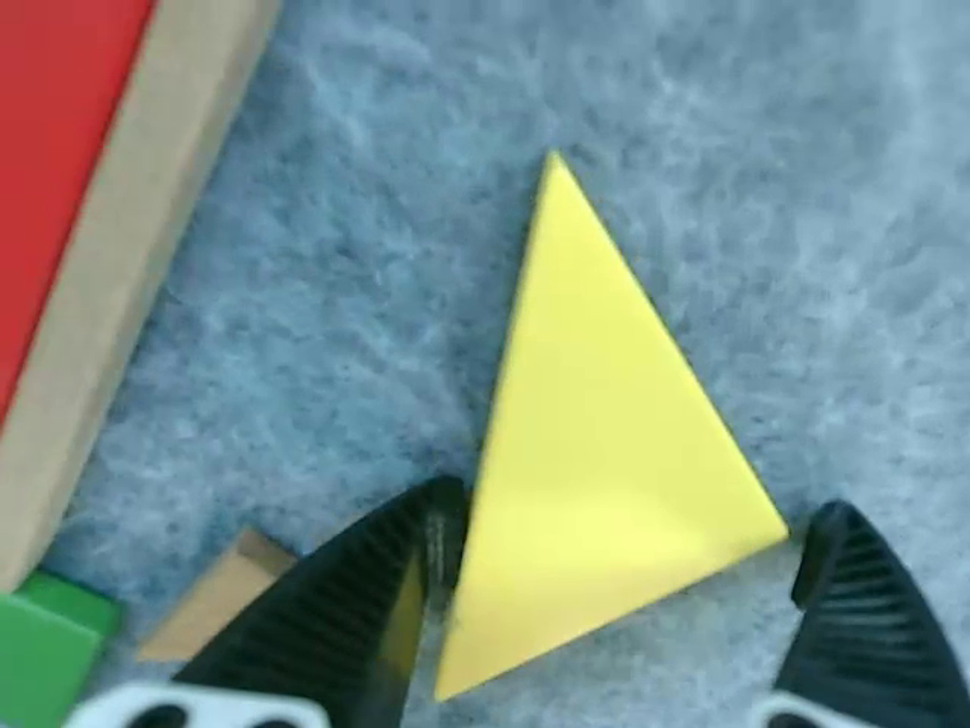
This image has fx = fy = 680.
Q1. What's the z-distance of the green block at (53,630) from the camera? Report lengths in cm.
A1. 12.0

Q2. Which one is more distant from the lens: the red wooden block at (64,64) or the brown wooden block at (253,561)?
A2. brown wooden block

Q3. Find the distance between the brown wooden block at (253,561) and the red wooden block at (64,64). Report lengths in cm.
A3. 7.7

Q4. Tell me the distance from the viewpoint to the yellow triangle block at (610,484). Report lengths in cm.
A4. 10.4

